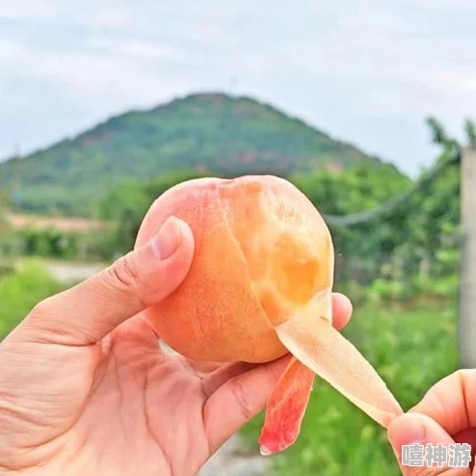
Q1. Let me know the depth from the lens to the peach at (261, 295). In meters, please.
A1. 0.506m

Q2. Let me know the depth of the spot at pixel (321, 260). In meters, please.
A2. 0.511m

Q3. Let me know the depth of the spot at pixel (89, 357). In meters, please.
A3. 0.536m

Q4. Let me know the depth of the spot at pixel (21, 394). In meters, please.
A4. 0.529m

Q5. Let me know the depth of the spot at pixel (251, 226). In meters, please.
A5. 0.507m

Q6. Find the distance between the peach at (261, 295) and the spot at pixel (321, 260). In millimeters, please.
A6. 28mm

